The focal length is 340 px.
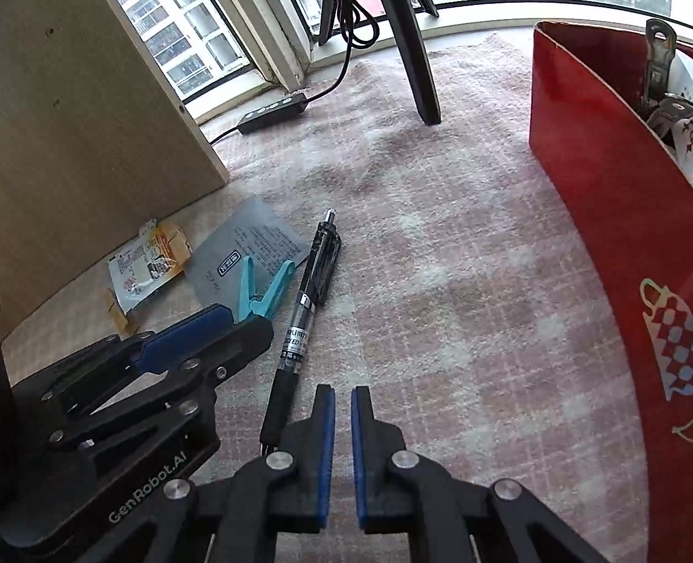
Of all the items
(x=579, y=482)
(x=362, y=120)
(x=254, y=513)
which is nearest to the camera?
(x=254, y=513)

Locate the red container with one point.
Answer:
(631,249)

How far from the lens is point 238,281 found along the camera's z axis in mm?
196

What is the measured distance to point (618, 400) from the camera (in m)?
0.107

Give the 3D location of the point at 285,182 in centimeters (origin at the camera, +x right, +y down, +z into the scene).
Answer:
(-4.3, -7.0, 22.8)

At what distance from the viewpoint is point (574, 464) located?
4.06 inches

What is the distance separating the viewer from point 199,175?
9.46 inches

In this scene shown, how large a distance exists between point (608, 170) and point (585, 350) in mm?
81

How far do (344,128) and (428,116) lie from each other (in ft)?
0.211

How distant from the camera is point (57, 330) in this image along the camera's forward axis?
266 mm

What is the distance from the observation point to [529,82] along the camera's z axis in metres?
0.209

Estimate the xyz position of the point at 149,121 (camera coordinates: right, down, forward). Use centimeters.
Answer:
(-14.4, -12.1, 19.6)

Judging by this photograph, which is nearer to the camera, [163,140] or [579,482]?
[579,482]

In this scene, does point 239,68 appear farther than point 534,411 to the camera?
Yes

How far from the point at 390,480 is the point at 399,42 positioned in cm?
23.9

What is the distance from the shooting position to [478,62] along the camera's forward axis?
0.238 meters

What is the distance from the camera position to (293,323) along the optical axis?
0.165m

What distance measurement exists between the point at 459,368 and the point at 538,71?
15.4cm
